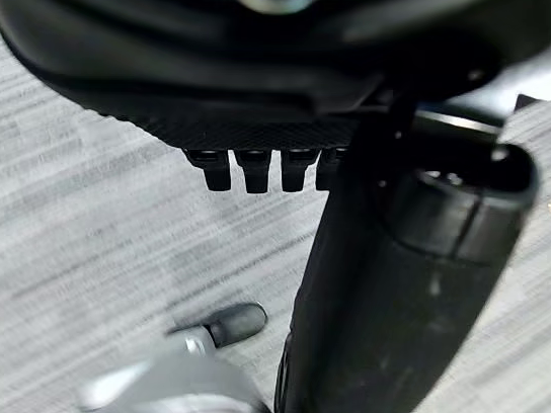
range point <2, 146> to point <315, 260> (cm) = 74
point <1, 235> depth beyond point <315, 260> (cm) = 49
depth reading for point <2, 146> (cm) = 59
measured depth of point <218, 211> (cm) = 61
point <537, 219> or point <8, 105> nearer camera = point <8, 105>
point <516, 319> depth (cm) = 65
